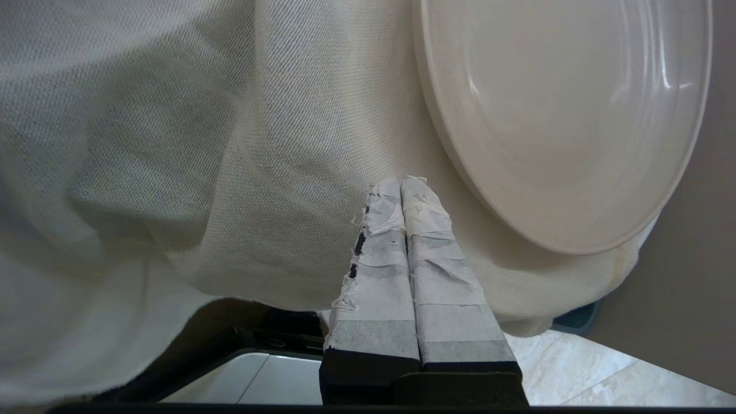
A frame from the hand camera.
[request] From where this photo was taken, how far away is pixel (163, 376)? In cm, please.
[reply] 36.4 cm
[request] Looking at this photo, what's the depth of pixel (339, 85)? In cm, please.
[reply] 12.6 cm
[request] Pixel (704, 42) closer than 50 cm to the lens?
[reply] Yes
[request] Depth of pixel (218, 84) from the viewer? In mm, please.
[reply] 122 mm
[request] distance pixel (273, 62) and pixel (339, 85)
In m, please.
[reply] 0.022 m
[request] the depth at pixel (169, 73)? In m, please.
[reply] 0.115 m
